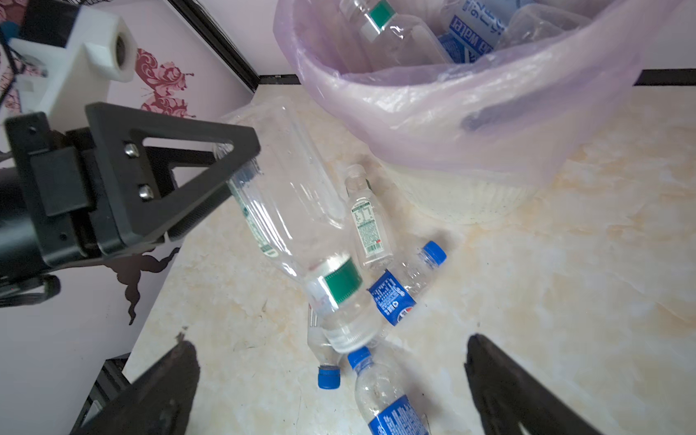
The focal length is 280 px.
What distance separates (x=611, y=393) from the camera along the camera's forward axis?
31.4cm

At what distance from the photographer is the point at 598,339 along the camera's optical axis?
1.078 feet

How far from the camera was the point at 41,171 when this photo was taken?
110mm

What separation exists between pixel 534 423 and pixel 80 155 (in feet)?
0.614

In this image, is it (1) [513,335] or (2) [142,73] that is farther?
(2) [142,73]

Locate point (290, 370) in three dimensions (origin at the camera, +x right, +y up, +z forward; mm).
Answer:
(-91, -222, 446)

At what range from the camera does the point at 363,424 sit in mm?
391

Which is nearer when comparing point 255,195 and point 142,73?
point 255,195

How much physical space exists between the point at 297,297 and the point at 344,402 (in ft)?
0.516

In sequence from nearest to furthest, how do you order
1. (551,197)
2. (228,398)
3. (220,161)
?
(220,161)
(551,197)
(228,398)

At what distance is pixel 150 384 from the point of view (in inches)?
2.92

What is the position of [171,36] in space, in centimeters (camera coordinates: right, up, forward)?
(-39.1, 37.5, 56.0)

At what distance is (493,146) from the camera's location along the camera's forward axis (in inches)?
6.99

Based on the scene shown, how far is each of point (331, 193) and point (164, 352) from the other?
574mm

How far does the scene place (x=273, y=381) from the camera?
45.2 cm

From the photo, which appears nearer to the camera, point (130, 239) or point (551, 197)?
point (130, 239)

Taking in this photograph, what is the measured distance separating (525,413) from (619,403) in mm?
351

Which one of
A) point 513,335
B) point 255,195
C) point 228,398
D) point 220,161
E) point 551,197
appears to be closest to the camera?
point 220,161

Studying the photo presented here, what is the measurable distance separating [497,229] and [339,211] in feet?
0.948

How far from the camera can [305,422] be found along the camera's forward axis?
0.417 metres

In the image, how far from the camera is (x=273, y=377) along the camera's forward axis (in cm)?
45.4

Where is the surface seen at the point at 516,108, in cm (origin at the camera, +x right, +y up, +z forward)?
(9.4, 5.8, 15.8)

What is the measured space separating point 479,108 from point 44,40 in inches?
9.54
